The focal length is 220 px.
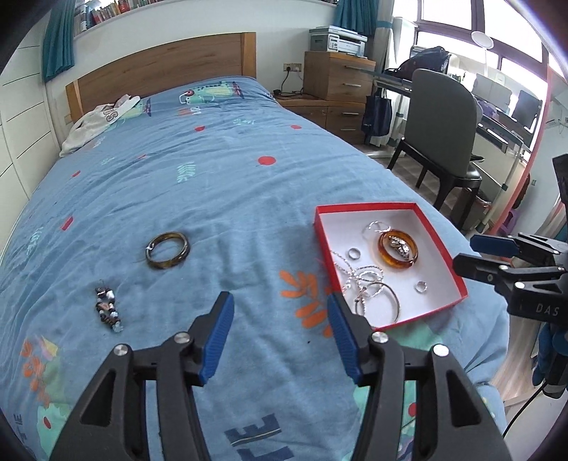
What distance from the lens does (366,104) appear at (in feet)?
4.488

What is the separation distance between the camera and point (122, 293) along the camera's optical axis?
259mm

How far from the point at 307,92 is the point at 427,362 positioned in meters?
2.081

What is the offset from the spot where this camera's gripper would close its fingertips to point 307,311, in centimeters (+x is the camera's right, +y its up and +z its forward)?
(3.4, -5.7, 13.1)

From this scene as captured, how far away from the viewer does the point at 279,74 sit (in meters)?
1.492

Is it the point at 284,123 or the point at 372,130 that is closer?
the point at 284,123

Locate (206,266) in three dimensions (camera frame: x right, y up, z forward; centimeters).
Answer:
(-10.6, -3.9, 29.5)

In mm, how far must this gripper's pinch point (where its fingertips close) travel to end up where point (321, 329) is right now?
148

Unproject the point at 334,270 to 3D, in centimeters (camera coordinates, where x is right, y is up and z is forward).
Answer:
(6.7, -4.0, 26.8)

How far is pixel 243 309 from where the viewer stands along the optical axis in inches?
10.18

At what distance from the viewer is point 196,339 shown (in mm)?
74

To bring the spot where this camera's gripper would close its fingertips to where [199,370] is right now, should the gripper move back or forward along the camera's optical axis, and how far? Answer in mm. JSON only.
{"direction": "back", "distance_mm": 68}

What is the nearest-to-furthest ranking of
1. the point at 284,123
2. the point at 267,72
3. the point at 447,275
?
1. the point at 447,275
2. the point at 284,123
3. the point at 267,72

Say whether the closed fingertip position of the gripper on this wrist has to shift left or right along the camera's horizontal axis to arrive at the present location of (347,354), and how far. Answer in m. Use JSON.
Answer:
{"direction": "right", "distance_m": 0.027}

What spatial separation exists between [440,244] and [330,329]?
23.6cm

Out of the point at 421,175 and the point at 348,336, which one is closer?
the point at 348,336

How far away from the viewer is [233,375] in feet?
0.675

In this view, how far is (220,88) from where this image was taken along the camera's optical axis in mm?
1065

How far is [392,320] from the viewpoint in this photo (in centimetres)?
25.4

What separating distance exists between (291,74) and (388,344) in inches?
82.27

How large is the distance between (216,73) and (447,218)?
1979 mm

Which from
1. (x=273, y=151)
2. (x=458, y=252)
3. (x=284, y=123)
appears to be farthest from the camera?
(x=284, y=123)

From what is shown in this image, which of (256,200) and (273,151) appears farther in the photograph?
(273,151)

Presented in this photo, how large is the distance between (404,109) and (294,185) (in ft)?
5.665

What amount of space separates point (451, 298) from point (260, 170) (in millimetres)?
463

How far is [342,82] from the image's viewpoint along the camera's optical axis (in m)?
1.349

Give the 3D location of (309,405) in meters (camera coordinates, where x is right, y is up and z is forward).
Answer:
(0.031, -0.182, 0.186)
